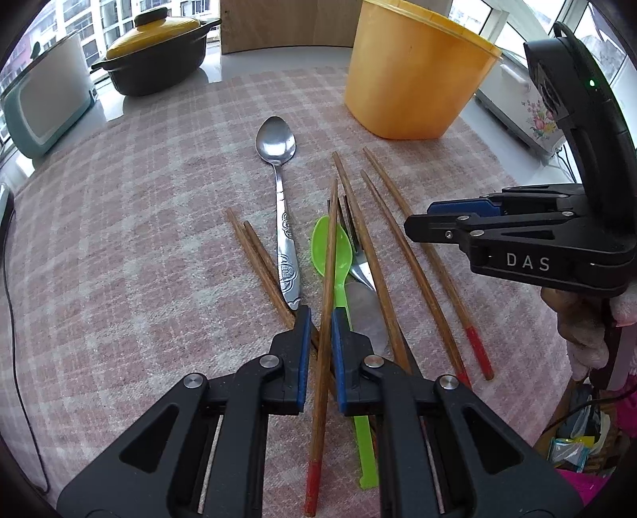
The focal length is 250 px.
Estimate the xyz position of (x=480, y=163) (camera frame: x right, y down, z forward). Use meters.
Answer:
(0.207, -0.112, 0.251)

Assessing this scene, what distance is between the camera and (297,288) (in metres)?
0.141

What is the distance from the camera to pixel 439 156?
9.23 inches

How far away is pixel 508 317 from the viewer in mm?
161

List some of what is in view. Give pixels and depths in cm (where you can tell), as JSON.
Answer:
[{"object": "floral white appliance", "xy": [522, 107]}, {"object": "black cable", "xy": [12, 320]}, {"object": "wooden chopstick", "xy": [327, 279], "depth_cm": 14.0}, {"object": "green plastic spoon", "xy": [343, 256], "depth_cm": 15.4}, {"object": "orange plastic holder", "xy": [410, 71], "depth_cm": 15.1}, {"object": "teal-white appliance", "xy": [43, 107]}]

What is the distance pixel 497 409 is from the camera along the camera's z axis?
0.124 meters

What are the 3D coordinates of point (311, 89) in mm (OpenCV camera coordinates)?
(-9, -198, 253)

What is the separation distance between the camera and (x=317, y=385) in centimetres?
11.5

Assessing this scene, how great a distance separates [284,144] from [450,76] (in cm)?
16.3

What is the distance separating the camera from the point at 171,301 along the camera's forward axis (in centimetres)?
13.0

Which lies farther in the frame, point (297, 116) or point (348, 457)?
point (297, 116)

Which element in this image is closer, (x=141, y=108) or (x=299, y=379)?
(x=299, y=379)

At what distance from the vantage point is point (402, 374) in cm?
7.0

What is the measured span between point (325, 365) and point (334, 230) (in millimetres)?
81

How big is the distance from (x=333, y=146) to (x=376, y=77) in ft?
0.259

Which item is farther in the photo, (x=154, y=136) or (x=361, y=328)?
(x=154, y=136)

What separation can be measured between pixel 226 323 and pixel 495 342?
0.652ft

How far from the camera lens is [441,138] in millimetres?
254
